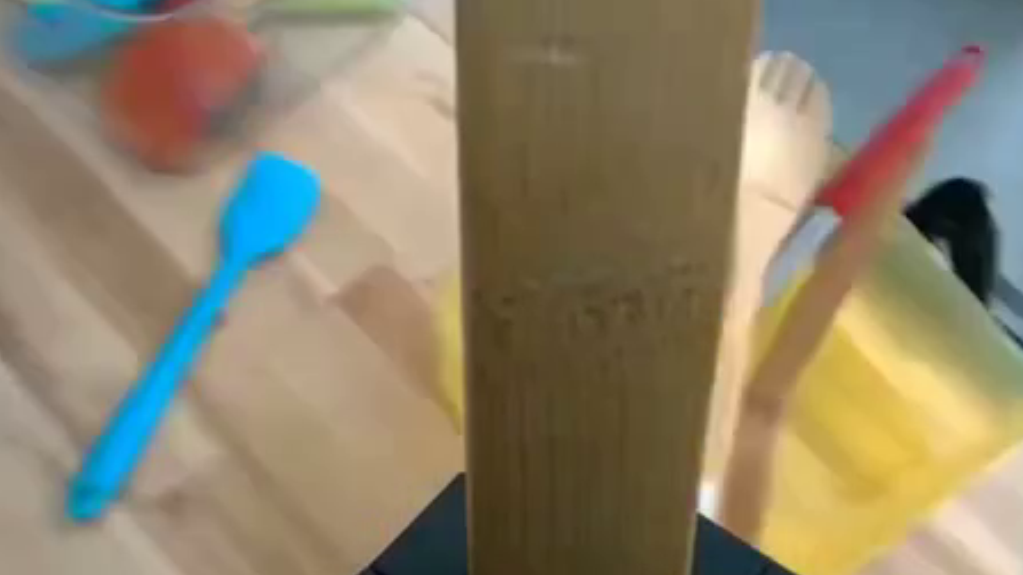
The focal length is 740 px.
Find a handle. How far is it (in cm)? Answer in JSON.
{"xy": [117, 450], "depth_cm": 31.3}
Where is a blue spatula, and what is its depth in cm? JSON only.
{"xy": [271, 209], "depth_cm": 38.8}
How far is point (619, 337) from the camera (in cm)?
5.9
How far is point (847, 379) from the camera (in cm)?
40.9
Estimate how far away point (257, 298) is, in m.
0.368
